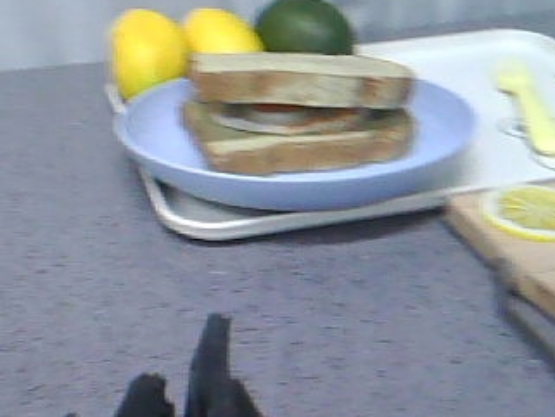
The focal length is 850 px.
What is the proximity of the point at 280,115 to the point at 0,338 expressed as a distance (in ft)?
0.717

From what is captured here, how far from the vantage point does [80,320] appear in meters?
0.411

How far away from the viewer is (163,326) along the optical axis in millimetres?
408

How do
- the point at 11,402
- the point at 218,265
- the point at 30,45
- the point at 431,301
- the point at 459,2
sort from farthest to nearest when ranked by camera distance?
1. the point at 459,2
2. the point at 30,45
3. the point at 218,265
4. the point at 431,301
5. the point at 11,402

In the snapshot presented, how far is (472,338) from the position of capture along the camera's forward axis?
402 mm

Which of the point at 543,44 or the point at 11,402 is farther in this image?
the point at 543,44

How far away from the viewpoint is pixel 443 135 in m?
0.550

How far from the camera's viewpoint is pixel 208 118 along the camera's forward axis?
55.2cm

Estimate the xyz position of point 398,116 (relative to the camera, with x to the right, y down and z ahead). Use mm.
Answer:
(76, -58, 553)

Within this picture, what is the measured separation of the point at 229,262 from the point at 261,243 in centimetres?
2.7

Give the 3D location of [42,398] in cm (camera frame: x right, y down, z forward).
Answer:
(-10.2, 8.3, 36.0)

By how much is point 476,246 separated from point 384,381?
0.122 m

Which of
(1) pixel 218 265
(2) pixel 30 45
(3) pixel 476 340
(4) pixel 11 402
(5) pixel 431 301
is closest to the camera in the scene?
(4) pixel 11 402

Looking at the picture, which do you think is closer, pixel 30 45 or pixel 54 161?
pixel 54 161

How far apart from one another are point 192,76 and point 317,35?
176mm

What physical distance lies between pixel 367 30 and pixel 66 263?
46.2 centimetres

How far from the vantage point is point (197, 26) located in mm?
660

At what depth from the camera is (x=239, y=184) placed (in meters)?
0.450

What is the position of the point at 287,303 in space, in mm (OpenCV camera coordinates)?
(5, 48, 427)

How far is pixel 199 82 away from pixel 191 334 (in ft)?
0.524

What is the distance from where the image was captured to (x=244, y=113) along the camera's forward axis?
527 mm

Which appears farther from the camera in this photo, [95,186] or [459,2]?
[459,2]

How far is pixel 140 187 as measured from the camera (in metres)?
0.540
